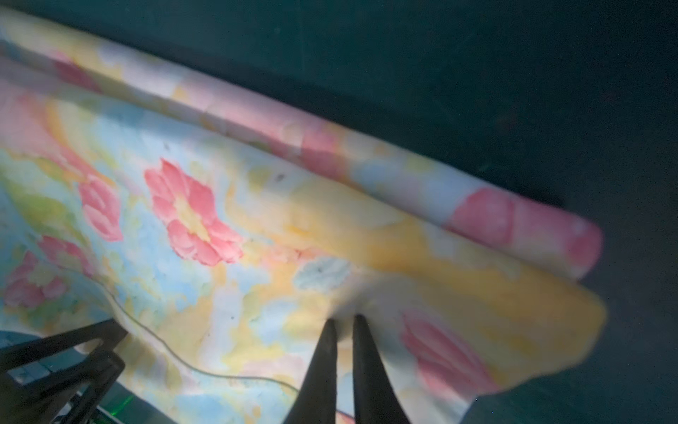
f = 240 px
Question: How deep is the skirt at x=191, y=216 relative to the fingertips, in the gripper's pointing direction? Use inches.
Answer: 0.9

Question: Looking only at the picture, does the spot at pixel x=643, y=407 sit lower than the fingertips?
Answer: yes

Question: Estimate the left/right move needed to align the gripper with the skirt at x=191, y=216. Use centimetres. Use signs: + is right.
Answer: -6.6

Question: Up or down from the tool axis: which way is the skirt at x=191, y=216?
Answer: up

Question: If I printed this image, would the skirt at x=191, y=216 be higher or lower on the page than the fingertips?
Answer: higher

